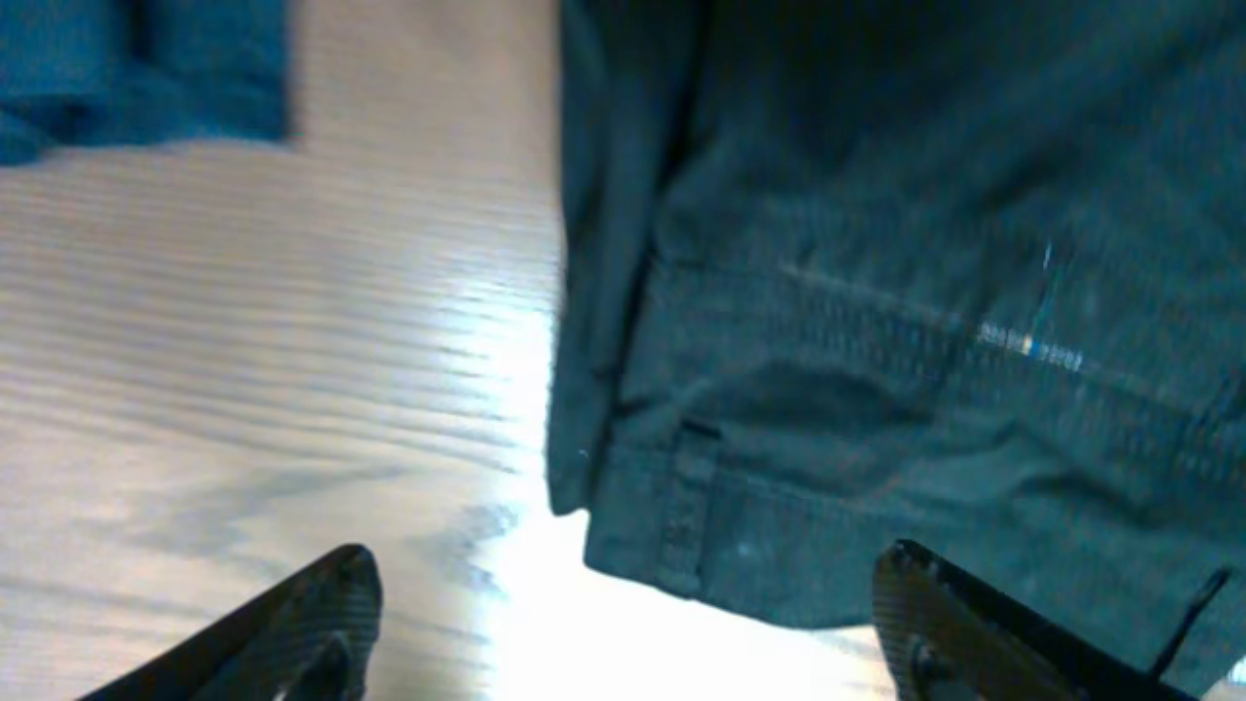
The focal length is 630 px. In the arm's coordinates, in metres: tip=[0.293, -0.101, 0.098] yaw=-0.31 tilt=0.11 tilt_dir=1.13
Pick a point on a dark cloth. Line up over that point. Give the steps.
Dark cloth: pixel (127, 71)
Going straight down, the gripper lands at: (619, 343)
Offset right in the image ~ -0.121 m
Offset up in the image ~ 0.076 m
Image right, in the arm's axes = (cos(yaw), sin(yaw)) = (cos(-0.31), sin(-0.31)) = (0.952, -0.305)
Image up, in the arm's axes = (-sin(yaw), cos(yaw)) = (0.305, 0.952)
Move = offset right * image right + offset up * image up = -0.121 * (0.952, -0.305) + 0.076 * (0.305, 0.952) = (-0.092, 0.109) m
New position = tip + move = (0.293, -0.101) + (-0.092, 0.109) = (0.201, 0.008) m
Distance to move = sqrt((-0.092)**2 + 0.109**2) = 0.143 m
Lined up already (within 0.02 m)? 0.143 >= 0.02, so no
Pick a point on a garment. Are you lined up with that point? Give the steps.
Garment: pixel (902, 333)
Going straight down, the gripper lands at: (619, 343)
Offset right in the image ~ 0.084 m
Offset up in the image ~ 0.006 m
Image right, in the arm's axes = (cos(yaw), sin(yaw)) = (cos(-0.31), sin(-0.31)) = (0.952, -0.305)
Image up, in the arm's axes = (-sin(yaw), cos(yaw)) = (0.305, 0.952)
Move = offset right * image right + offset up * image up = 0.084 * (0.952, -0.305) + 0.006 * (0.305, 0.952) = (0.082, -0.020) m
New position = tip + move = (0.293, -0.101) + (0.082, -0.020) = (0.375, -0.121) m
Distance to move = sqrt(0.082**2 + (-0.020)**2) = 0.084 m
Lined up (within 0.02 m)? 0.084 >= 0.02, so no
